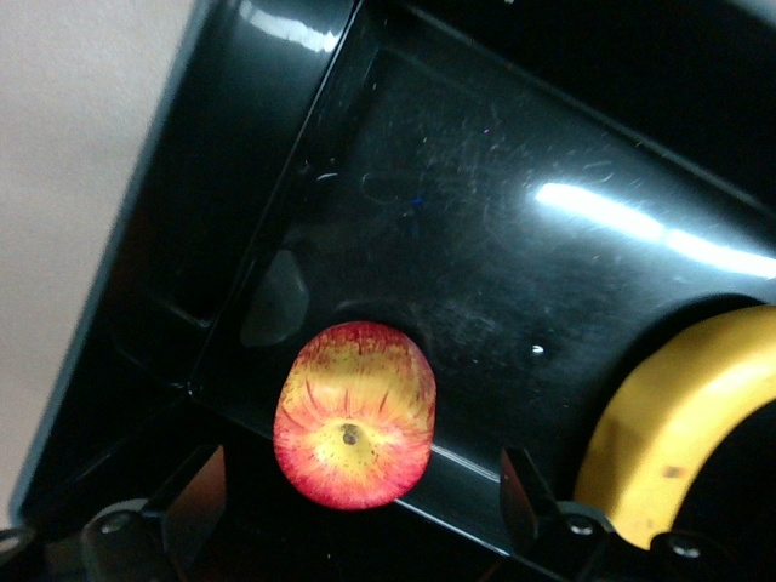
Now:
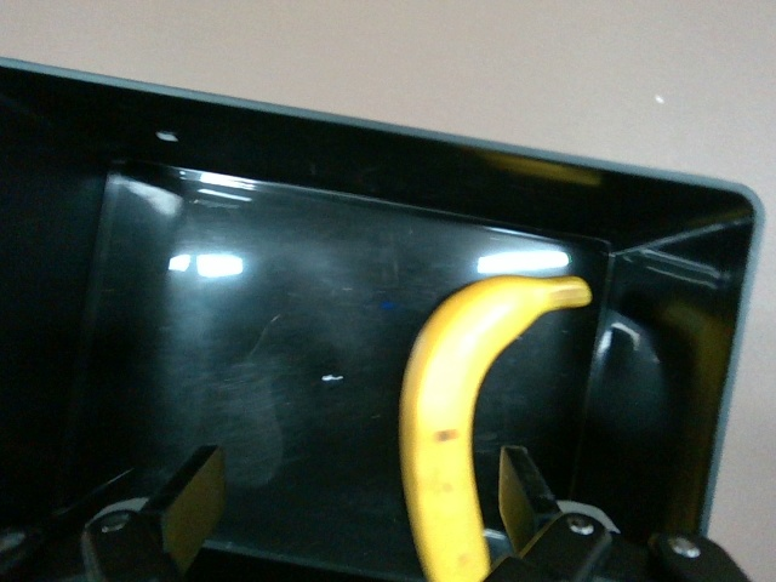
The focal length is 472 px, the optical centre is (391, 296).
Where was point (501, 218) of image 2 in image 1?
out of view
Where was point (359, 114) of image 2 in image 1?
hidden
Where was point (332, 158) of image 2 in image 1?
[723, 105]
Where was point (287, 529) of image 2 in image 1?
[425, 484]
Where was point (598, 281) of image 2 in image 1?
out of view
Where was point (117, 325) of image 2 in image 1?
[305, 209]
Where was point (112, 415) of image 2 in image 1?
[271, 309]
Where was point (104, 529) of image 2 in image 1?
on the gripper
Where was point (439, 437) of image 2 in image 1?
[667, 472]
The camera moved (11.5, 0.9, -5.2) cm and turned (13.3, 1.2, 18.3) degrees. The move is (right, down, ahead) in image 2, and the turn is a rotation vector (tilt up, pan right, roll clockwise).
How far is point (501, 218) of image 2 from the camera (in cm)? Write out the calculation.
Same point in image 1: out of view, so can't triangulate
Depth by eye: about 27.3 cm
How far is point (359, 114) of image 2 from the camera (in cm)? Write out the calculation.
Same point in image 1: hidden, so can't triangulate
Depth by eye: about 27.7 cm
